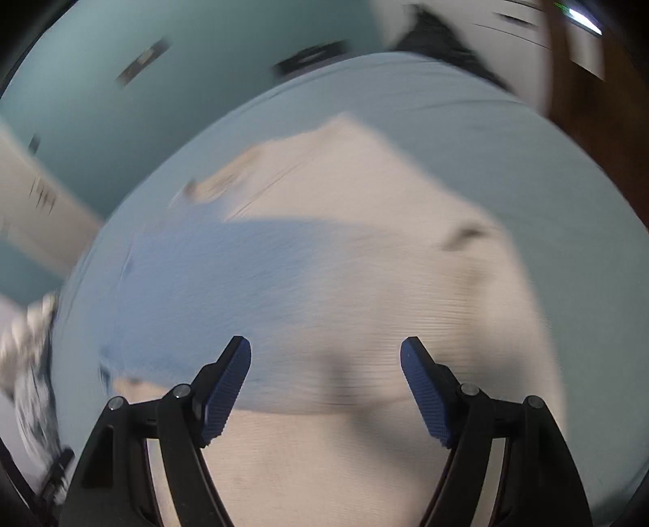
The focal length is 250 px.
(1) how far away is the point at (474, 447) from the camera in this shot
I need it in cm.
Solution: 4.7 centimeters.
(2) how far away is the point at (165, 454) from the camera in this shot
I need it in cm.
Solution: 4.3 centimeters.
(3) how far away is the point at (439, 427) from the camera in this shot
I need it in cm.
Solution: 6.9 centimeters.
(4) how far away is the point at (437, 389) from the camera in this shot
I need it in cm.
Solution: 7.9 centimeters.
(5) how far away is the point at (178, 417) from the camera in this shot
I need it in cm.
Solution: 5.9 centimeters.
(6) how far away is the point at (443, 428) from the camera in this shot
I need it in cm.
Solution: 6.6 centimeters.
